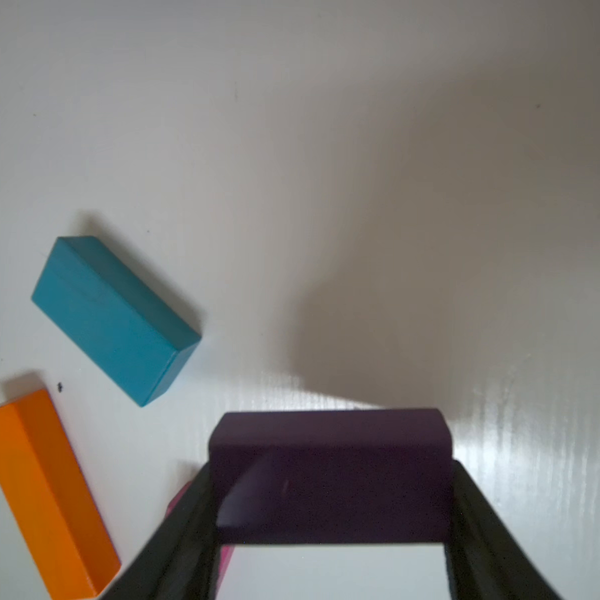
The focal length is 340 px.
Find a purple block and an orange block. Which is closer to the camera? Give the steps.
Purple block: at (329, 469), depth ≈ 8.0 cm
Orange block: at (19, 430), depth ≈ 14.0 cm
Comparison: 8.0 < 14.0
Answer: purple block
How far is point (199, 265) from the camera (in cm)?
12.6
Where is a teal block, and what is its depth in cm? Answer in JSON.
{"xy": [129, 332], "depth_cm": 12.1}
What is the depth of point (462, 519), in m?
0.078
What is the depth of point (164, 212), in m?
0.125
